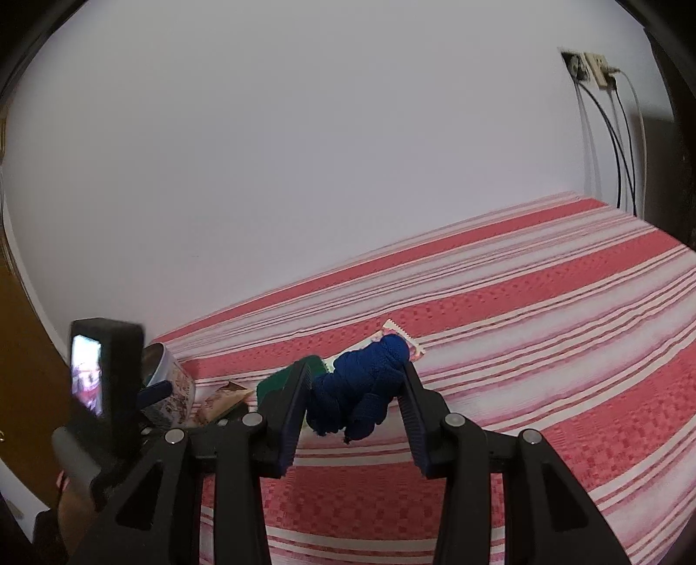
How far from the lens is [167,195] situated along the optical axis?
42.9 cm

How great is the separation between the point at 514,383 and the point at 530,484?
12.5 cm

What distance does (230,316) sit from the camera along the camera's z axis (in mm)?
494

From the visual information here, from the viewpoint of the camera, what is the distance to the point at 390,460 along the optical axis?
0.500ft

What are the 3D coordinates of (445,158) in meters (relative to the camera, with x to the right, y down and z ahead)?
(0.154, -0.224, 0.376)

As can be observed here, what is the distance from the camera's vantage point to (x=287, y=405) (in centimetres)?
8.6

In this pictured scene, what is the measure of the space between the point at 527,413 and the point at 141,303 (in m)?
0.822

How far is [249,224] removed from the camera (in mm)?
458

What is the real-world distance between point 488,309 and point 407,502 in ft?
0.579

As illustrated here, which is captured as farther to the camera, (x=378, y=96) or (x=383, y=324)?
(x=378, y=96)

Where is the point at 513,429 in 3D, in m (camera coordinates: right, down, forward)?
(0.097, 0.079, 0.125)

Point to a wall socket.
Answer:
[583,70]

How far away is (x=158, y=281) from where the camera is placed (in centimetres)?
54.0

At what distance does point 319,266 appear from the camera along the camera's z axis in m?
0.492

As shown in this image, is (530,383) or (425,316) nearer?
(530,383)

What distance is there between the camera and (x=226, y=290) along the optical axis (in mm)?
536

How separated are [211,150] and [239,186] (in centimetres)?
9.2

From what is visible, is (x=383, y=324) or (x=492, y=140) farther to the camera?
(x=492, y=140)
